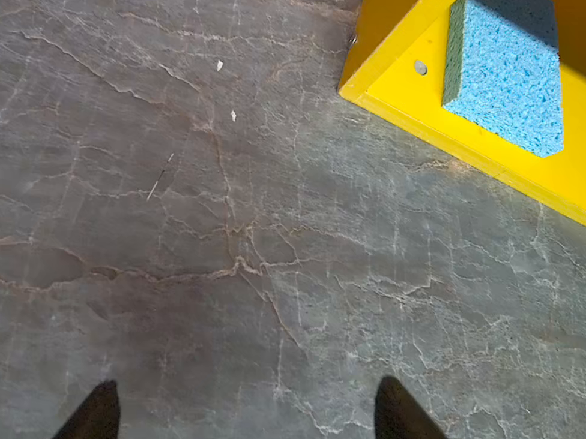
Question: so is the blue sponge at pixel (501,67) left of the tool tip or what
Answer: No.

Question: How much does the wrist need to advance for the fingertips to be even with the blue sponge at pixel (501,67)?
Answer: Roughly 0.189 m ahead of the tips.

